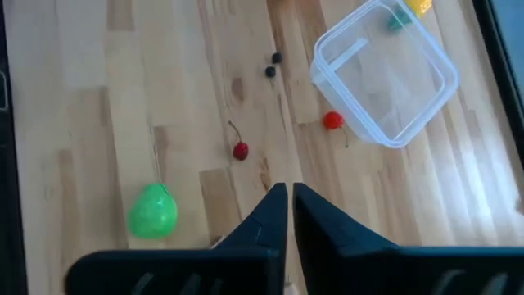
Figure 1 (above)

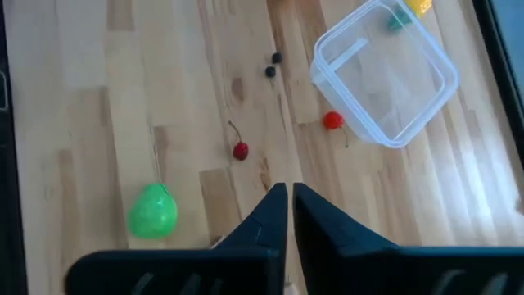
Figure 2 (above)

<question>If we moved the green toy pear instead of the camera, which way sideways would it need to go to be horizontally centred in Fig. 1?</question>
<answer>right</answer>
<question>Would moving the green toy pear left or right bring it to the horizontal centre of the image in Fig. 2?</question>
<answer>right</answer>
